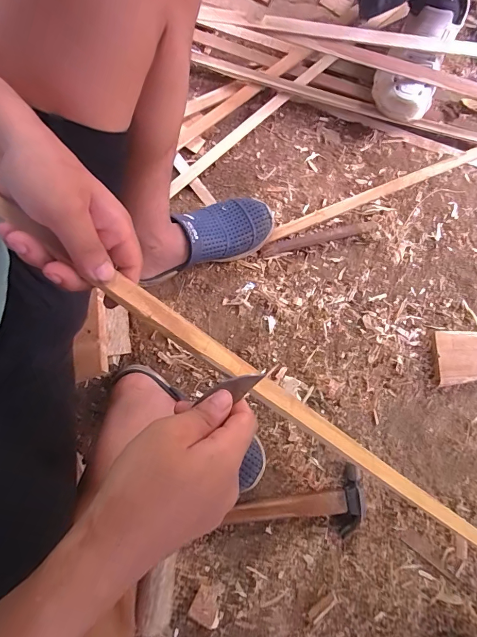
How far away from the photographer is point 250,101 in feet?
2.104

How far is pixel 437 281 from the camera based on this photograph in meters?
0.583

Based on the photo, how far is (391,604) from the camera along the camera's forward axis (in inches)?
21.88

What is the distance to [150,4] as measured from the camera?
0.246 metres

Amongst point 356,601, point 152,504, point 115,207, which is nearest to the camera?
point 152,504

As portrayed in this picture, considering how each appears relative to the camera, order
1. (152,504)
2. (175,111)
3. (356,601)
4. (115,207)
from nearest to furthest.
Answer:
(152,504)
(115,207)
(175,111)
(356,601)

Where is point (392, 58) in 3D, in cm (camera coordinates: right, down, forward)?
(26.1, -44.3, 52.0)

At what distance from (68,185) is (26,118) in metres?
0.062

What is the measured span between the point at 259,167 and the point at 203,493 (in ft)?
1.825

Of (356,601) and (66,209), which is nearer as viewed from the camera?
(66,209)

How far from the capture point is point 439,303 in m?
0.579

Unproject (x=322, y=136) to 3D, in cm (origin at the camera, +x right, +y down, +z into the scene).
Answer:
(16.6, -35.9, 63.2)

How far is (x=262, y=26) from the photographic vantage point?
20.43 inches

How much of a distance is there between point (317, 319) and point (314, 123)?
0.386 metres

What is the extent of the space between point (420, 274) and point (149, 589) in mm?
557

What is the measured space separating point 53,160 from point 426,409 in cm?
60.8

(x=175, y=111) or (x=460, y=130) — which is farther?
(x=460, y=130)

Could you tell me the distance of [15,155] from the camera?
0.742ft

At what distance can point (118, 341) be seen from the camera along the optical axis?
22.51 inches

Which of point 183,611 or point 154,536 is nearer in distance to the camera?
point 154,536

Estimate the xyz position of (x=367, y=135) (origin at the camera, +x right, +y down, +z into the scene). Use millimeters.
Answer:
(249, -356, 616)

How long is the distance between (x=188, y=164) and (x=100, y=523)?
58.2 centimetres

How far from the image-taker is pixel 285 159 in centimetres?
62.2
